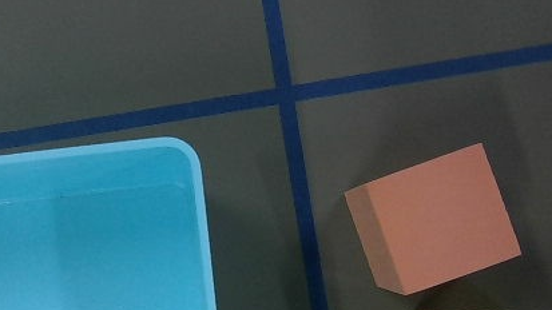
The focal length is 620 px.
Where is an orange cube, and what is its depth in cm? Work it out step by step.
Pixel: (432, 221)
Edges: (364, 247), (501, 198)
Apparent span = √((501 − 364)² + (247 − 198)²) = 145 px
Physical span ≈ 7.6 cm
Distance from the camera = focal length × physical span ÷ apparent span = 620 × 7.6 ÷ 145 = 32.5 cm
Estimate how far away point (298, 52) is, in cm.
37.6
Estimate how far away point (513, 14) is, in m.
0.372
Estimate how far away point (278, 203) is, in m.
0.376
